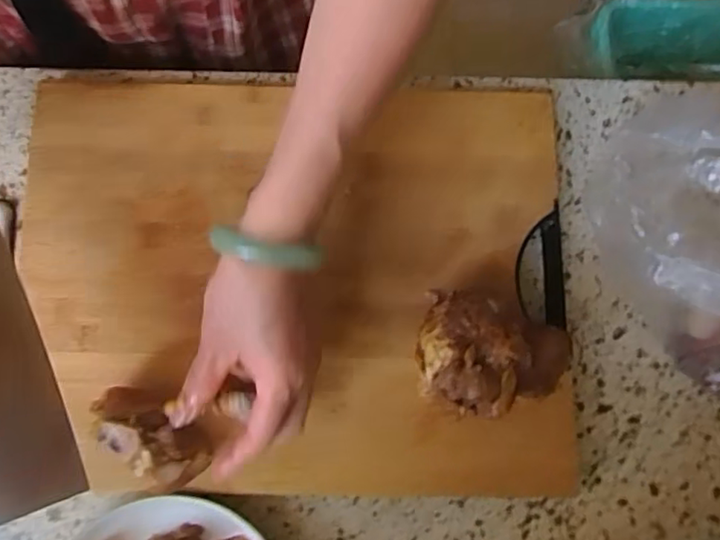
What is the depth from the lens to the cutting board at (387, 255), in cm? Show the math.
Opposite edges: (22, 283), (564, 283)
True size across the view ≈ 39.9 cm
Size in pixels = 564 - 22 = 542 px
Focal length ≈ 590 px
Distance = focal length × true size / size in pixels = 590 × 39.9 / 542 = 43.4 cm
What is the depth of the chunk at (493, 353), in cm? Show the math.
Opposite edges: (416, 353), (571, 353)
True size across the view ≈ 10.2 cm
Size in pixels = 571 - 416 = 155 px
Distance = focal length × true size / size in pixels = 590 × 10.2 / 155 = 38.8 cm
